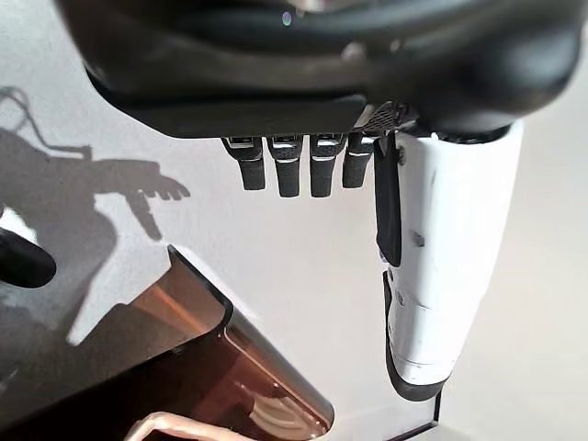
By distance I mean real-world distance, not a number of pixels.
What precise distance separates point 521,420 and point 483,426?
0.153 m

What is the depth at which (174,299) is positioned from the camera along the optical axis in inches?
23.32

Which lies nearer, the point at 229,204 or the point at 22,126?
the point at 22,126

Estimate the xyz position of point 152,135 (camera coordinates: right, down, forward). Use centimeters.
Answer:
(-28.2, -15.4, 55.1)

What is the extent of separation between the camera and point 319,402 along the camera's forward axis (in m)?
0.411

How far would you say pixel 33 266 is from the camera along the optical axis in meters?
0.440

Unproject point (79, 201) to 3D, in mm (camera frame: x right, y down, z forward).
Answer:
(-372, -25, 489)

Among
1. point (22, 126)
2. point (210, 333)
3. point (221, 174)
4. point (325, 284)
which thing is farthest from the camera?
point (325, 284)

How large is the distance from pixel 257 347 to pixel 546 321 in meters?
1.175

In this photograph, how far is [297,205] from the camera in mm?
798

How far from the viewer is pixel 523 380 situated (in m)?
1.077

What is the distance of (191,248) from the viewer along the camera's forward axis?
618mm

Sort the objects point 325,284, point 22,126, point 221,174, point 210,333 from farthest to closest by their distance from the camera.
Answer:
point 325,284 → point 221,174 → point 22,126 → point 210,333

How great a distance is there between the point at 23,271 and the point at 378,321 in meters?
1.020

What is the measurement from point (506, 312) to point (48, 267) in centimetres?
138.8

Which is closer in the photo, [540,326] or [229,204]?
[229,204]

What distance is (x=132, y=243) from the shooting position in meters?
0.545

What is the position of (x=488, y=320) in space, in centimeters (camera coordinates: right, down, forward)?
(75.0, 41.5, 116.0)

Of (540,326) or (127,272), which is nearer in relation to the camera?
(127,272)

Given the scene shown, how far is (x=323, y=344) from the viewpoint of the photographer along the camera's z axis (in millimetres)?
911

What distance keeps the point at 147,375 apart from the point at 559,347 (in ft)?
4.265

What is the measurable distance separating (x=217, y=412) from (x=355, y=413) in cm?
87.6

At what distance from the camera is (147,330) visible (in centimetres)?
56.9
